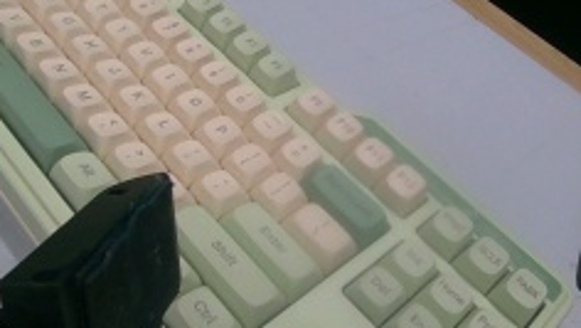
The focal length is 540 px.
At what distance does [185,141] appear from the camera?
0.224 metres

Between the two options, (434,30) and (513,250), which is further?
(434,30)

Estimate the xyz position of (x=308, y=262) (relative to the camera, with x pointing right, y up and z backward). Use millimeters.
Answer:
(7, -36, -193)

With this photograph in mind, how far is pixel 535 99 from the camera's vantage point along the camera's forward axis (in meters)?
0.385

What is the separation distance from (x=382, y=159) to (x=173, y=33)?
4.62 inches

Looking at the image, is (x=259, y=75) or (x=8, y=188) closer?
(x=8, y=188)

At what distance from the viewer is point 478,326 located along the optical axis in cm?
18.6

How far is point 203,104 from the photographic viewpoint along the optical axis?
0.237m

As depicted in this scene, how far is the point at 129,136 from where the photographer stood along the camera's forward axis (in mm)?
218

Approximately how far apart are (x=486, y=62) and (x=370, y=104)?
5.32 inches

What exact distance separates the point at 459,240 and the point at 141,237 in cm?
15.6

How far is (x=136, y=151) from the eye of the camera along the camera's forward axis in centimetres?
21.1

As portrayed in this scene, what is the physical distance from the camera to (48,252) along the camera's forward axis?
72 mm

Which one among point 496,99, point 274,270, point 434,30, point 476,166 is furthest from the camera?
point 434,30

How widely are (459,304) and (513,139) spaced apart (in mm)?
186

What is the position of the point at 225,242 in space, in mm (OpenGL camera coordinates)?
(-23, -28, -192)

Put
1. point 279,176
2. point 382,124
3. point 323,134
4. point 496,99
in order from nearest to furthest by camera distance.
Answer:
point 279,176 < point 323,134 < point 382,124 < point 496,99

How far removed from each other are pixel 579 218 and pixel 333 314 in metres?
0.197

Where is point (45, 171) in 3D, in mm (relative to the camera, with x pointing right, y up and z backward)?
(-90, -3, -205)

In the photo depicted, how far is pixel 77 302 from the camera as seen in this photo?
0.220 ft

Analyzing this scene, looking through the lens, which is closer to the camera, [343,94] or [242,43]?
[242,43]

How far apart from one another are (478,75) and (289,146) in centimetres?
21.9

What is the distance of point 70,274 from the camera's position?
66 millimetres
